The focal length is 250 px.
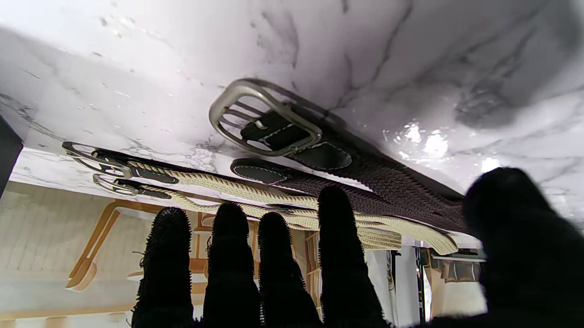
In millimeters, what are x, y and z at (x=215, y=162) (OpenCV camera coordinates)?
(-52, -3, 183)

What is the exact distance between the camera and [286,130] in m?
0.12

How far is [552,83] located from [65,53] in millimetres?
162

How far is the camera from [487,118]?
100mm

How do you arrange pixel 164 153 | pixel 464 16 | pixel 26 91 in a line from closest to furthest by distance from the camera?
pixel 464 16, pixel 26 91, pixel 164 153

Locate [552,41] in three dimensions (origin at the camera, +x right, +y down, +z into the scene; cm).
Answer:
(7.1, -3.3, 6.4)

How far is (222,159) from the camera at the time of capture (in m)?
0.17

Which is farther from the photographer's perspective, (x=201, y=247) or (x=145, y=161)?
(x=201, y=247)

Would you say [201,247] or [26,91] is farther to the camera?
[201,247]

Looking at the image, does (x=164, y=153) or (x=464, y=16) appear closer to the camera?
(x=464, y=16)

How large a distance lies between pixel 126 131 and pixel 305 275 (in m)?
0.80

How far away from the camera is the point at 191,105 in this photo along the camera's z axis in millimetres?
110

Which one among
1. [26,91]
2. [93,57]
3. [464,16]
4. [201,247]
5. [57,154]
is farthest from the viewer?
[201,247]

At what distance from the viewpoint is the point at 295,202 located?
259 mm

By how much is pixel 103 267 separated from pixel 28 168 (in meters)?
0.27

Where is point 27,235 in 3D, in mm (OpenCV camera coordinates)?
(-401, 107, 378)

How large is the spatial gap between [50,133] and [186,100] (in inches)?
4.49

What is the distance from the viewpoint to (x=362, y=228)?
43.3 cm

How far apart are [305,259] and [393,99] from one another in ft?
2.71

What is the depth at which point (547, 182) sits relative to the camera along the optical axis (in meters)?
0.17

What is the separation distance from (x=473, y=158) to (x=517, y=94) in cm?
6.2

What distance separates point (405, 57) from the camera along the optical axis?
0.242ft

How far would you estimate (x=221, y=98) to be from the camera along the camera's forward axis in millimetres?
102
